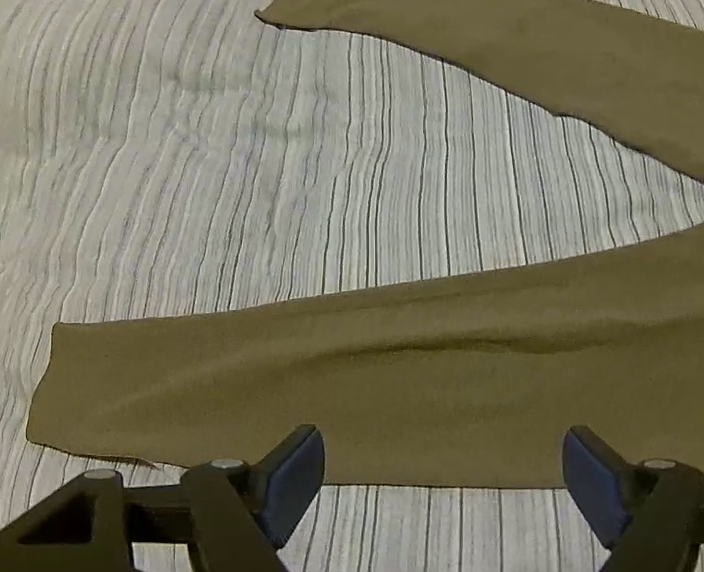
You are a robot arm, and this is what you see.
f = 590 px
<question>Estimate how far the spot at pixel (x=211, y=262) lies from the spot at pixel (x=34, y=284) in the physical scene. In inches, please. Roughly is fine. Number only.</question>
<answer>8</answer>
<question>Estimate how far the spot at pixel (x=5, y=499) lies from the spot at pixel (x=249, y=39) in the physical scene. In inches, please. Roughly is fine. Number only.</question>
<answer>20</answer>
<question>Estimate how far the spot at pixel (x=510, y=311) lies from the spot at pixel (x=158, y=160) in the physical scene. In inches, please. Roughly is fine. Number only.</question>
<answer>14</answer>
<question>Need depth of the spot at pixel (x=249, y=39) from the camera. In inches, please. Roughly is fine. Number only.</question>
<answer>23</answer>
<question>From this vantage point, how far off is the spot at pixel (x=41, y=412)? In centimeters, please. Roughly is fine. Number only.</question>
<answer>43</answer>
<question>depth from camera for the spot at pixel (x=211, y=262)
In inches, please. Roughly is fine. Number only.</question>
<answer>18</answer>
